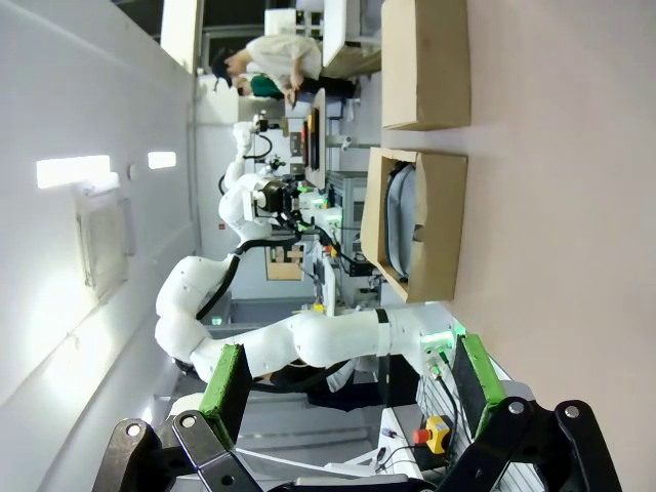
- additional distance point [159, 253] beyond point [52, 257]: 192 cm
- sensor-to-point [475, 218] distance: 53 cm
- point [76, 75] range from camera: 208 cm
- point [631, 217] range from camera: 24 cm
- point [13, 194] z distance from camera: 154 cm
